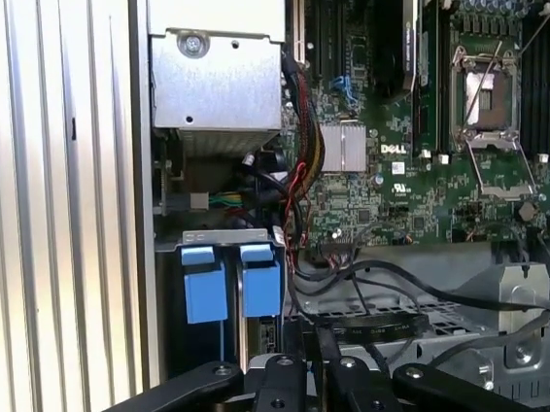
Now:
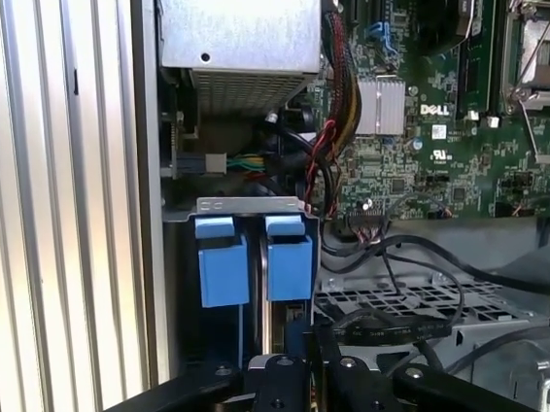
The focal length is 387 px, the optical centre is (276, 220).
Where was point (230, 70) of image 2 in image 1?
[210, 128]
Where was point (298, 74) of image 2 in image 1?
[265, 130]
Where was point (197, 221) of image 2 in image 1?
[183, 250]
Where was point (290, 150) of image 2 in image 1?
[264, 187]
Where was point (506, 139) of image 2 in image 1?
[458, 173]
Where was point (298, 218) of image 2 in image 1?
[268, 246]
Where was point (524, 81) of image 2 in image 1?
[469, 123]
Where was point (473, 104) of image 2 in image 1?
[425, 144]
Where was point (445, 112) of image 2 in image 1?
[403, 150]
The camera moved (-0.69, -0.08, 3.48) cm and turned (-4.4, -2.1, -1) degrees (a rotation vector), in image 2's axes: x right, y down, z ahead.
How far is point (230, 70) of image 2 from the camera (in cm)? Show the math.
Same point in image 1: (210, 128)
Lens distortion: small
With the camera's turn undone = (210, 128) rotated by (4.4, 2.1, 1) degrees = (225, 96)
Disparity in y = 96 - 70 = 26 px
Pixels from centre = 96 - 220 = -124 px
Depth = (focal length * move down - pixels from centre * move ahead) / disparity = (387 * (-0.08) - (-124) * 3.48) / 26 = (-30.96 - (-431.52)) / 26 = 400.56 / 26 = 15.4 cm
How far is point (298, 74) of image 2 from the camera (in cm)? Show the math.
Same point in image 1: (265, 130)
Lens distortion: small
With the camera's turn undone = (265, 130) rotated by (4.4, 2.1, 1) degrees = (281, 98)
Disparity in y = 98 - 74 = 24 px
Pixels from centre = 98 - 220 = -122 px
Depth = (focal length * move down - pixels from centre * move ahead) / disparity = (387 * (-0.08) - (-122) * 3.48) / 24 = (-30.96 - (-424.56)) / 24 = 393.6 / 24 = 16.4 cm
